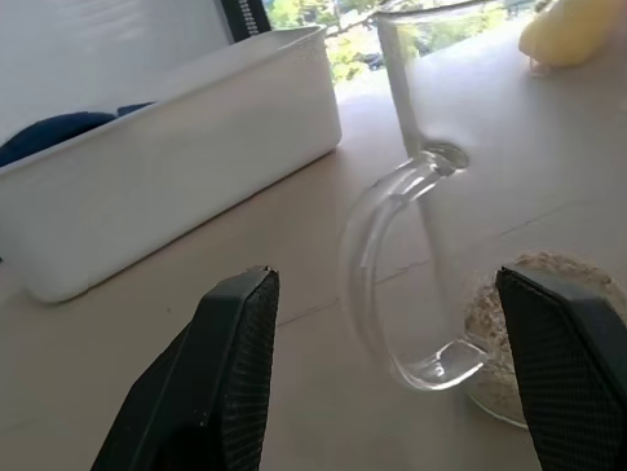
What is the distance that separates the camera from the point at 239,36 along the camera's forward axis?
2.152 feet

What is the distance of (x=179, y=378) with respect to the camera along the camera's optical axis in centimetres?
6.5

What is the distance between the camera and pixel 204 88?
1.021ft

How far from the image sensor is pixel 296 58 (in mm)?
346

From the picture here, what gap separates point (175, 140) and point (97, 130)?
1.67 inches

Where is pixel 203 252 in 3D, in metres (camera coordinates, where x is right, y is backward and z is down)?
(-0.065, -0.313, 0.011)

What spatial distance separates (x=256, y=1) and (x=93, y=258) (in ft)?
1.474

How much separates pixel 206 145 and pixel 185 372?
10.56 inches

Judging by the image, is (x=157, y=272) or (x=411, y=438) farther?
(x=157, y=272)

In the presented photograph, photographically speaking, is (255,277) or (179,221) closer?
(255,277)

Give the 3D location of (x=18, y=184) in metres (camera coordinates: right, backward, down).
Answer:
(-0.146, -0.265, -0.025)

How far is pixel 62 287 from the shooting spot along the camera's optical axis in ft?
0.941

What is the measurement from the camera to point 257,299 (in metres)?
0.082

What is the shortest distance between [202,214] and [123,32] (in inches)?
17.49

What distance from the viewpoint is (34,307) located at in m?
0.319

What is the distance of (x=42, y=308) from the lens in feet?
1.029
